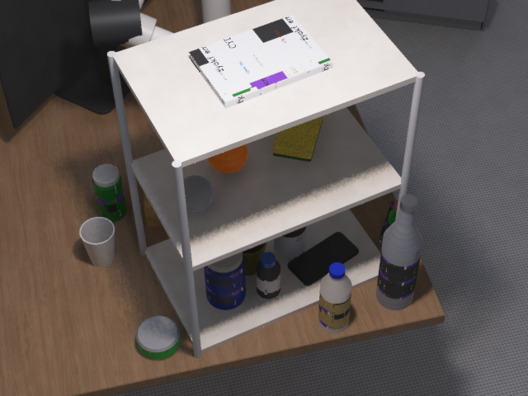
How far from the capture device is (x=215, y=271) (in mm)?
1980

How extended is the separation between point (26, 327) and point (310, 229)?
0.62m

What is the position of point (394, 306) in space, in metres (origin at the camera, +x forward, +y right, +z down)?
(2.079, 0.262, 0.218)

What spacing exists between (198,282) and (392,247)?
42.2 centimetres

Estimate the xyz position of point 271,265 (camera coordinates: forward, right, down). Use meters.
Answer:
(2.026, 0.015, 0.132)

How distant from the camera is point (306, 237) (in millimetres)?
2195

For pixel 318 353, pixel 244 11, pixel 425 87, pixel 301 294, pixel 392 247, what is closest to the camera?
pixel 244 11

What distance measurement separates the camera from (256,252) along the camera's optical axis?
7.050 feet

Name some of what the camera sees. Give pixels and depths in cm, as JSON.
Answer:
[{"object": "bottle", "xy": [335, 299], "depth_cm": 196.6}, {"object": "jar", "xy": [109, 192], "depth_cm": 216.2}]

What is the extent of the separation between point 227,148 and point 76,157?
826mm

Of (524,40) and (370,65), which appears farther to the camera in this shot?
(524,40)

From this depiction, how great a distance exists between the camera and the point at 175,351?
6.641ft

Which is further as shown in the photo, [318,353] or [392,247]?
[318,353]

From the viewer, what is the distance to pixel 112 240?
2.11 m

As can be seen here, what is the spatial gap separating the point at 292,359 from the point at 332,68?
1.30 meters

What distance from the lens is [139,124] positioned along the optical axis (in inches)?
95.75

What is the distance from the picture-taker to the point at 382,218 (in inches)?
88.31

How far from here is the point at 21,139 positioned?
2.40m
